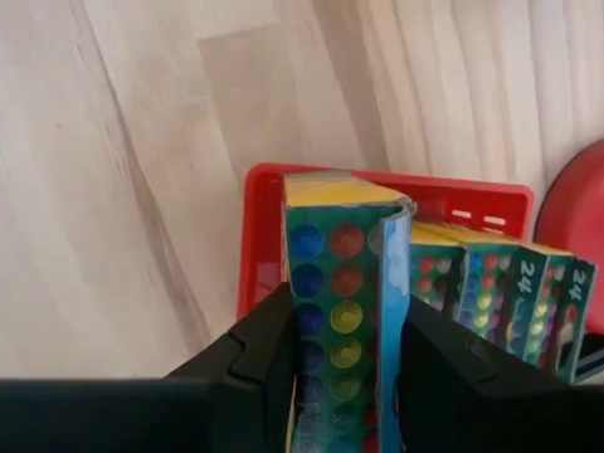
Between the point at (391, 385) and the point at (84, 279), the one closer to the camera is the point at (391, 385).
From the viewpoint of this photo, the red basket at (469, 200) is 212 mm away.
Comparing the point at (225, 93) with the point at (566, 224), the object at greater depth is the point at (566, 224).
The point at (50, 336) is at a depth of 218 mm.
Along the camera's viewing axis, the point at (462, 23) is 246 mm out.
